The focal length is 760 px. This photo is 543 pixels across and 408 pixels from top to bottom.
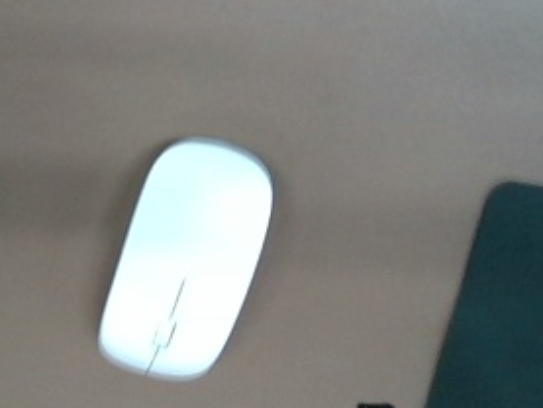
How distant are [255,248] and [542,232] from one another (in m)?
0.138

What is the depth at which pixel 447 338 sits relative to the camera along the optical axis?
38.9 cm

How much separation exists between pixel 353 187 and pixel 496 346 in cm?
11.2

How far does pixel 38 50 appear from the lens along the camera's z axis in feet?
1.025

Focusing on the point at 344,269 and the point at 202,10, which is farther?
the point at 344,269

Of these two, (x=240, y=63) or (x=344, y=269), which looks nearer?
(x=240, y=63)

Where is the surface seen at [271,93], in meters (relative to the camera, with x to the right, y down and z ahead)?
(0.000, -0.049, 0.335)

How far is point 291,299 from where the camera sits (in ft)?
1.218

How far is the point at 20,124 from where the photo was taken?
12.69 inches

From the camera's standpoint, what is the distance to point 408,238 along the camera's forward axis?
368 millimetres

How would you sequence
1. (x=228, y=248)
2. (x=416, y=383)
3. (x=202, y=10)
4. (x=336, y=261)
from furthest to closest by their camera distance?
(x=416, y=383), (x=336, y=261), (x=228, y=248), (x=202, y=10)

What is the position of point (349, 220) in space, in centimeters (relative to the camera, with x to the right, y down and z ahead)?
(3.5, 0.7, 36.1)

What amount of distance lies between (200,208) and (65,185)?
0.203ft

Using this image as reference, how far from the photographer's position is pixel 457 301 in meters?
0.382

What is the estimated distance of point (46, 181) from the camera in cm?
33.3

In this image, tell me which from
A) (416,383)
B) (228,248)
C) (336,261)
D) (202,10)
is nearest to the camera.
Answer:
(202,10)

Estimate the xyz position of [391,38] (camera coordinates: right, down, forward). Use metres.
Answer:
(0.052, -0.072, 0.334)

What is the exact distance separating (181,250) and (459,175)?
0.132 metres

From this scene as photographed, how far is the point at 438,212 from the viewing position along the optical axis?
1.201ft

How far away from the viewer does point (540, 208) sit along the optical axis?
372 millimetres

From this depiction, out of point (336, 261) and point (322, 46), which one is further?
point (336, 261)

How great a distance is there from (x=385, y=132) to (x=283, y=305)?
9.5 centimetres

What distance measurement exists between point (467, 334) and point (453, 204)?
6.8 centimetres
